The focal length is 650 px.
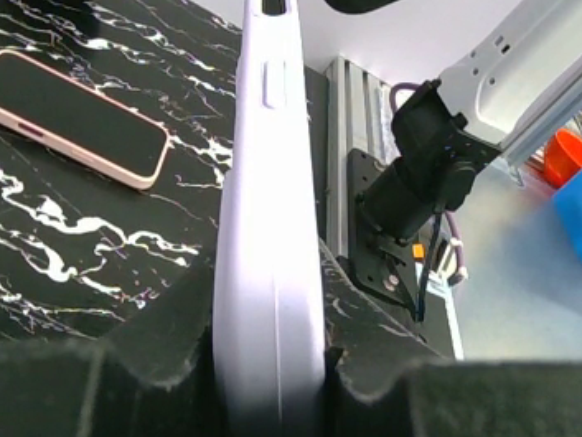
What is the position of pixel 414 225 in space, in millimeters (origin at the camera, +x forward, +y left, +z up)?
(603, -115, -6)

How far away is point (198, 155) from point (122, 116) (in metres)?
0.077

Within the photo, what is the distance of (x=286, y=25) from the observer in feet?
0.418

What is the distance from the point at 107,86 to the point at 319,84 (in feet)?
1.084

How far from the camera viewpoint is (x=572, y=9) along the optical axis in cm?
46.0

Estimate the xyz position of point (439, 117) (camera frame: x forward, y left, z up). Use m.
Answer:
(0.537, -0.124, 0.085)

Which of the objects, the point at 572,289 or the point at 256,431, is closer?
the point at 256,431

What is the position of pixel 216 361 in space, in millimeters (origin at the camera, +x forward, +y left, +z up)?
(79, 9, -17)

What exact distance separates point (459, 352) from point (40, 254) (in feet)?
1.189

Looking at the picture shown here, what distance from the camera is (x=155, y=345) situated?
8.2cm

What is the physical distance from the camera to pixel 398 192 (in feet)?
1.932

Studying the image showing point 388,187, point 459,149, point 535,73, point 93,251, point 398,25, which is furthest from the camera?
point 398,25

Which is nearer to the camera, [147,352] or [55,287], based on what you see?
[147,352]

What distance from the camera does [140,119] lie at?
1.737 feet

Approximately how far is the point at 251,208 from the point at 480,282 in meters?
0.627

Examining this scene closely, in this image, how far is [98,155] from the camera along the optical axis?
0.475 meters

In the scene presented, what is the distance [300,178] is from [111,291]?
13.93 inches

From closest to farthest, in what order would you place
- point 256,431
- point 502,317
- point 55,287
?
point 256,431 → point 55,287 → point 502,317

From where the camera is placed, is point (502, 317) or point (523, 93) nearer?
point (523, 93)

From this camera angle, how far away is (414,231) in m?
0.612

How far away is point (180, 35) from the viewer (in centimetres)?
67.7

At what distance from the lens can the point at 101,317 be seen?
0.405 m

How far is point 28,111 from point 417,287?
0.362 metres
